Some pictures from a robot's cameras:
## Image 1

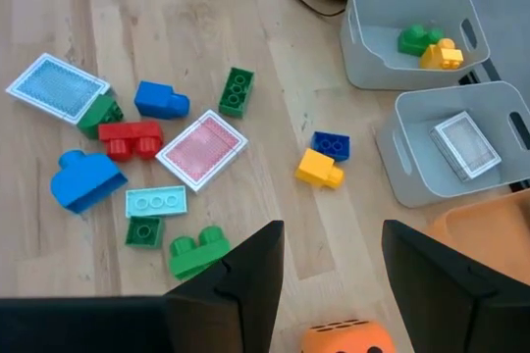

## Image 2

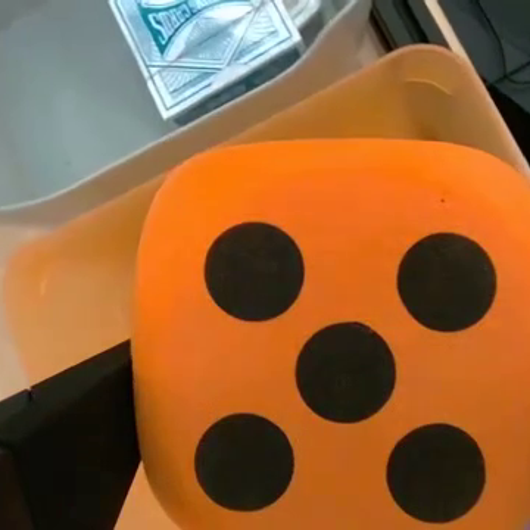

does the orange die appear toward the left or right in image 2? right
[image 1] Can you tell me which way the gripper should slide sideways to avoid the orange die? left
